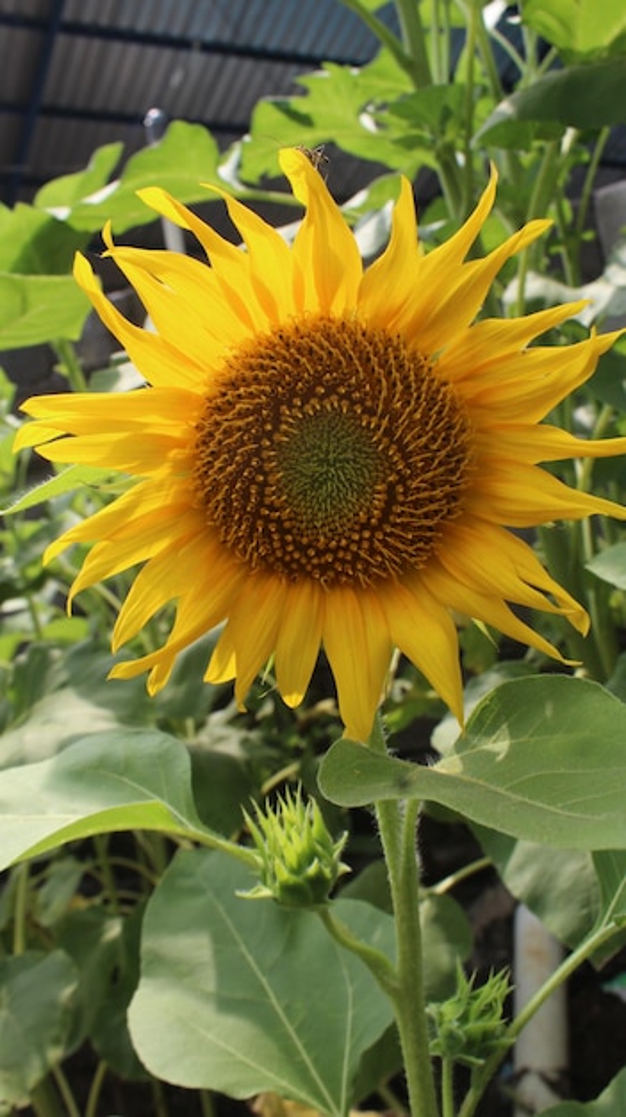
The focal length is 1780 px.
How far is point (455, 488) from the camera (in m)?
0.544
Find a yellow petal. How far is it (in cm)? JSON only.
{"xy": [321, 241], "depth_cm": 52.8}
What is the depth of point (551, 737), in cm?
51.2
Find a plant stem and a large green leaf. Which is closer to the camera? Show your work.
Plant stem: at (361, 950), depth ≈ 55.0 cm
Large green leaf: at (254, 989), depth ≈ 64.4 cm
Depths: 55.0 < 64.4
Closer to the camera: plant stem
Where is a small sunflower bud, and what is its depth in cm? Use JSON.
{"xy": [295, 853], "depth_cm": 53.4}
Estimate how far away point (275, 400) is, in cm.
55.6
